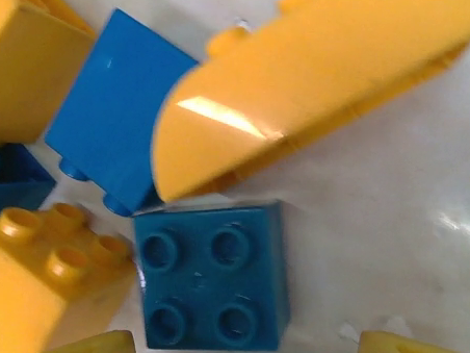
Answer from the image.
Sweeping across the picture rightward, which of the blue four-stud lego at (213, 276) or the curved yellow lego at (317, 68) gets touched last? The curved yellow lego.
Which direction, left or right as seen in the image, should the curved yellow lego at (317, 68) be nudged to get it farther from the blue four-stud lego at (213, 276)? Right.
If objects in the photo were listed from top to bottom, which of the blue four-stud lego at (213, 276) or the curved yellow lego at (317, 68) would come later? The blue four-stud lego.
